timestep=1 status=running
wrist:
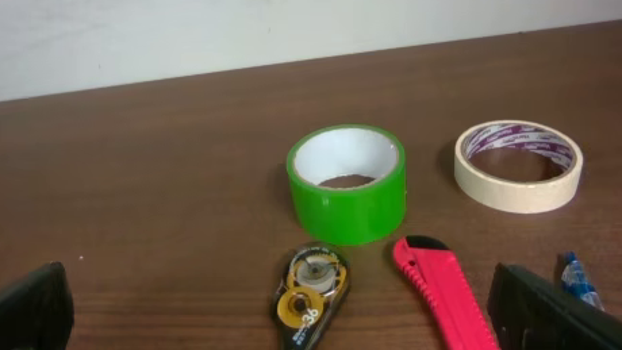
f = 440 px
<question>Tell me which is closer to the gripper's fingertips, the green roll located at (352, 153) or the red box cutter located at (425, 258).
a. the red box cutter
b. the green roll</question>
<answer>a. the red box cutter</answer>
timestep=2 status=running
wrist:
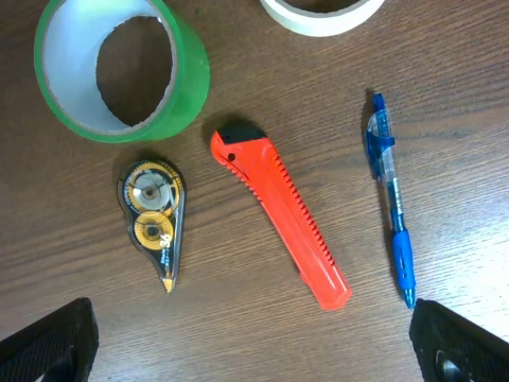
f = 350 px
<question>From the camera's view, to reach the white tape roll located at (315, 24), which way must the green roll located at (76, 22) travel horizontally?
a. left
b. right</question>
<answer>b. right</answer>
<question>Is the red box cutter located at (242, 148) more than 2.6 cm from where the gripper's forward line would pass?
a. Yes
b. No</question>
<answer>b. No</answer>
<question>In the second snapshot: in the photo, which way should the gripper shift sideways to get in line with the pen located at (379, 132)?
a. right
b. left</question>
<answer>a. right</answer>
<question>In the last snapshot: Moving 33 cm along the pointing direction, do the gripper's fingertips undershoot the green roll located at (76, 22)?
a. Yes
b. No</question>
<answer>b. No</answer>
